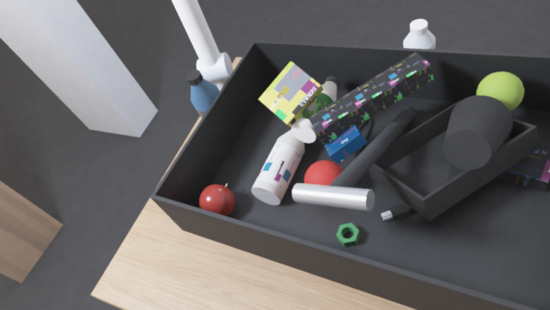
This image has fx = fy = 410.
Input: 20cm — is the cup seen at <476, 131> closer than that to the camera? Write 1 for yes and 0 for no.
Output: 0
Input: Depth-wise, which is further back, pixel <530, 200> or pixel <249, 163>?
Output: pixel <249, 163>
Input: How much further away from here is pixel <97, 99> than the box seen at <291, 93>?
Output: 142.3cm
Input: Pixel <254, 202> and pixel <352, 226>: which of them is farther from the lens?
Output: pixel <254, 202>
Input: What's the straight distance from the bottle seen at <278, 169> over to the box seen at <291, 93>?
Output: 13.5cm
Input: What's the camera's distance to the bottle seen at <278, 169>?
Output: 72.7cm
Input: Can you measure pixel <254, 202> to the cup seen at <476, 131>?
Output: 39.4cm
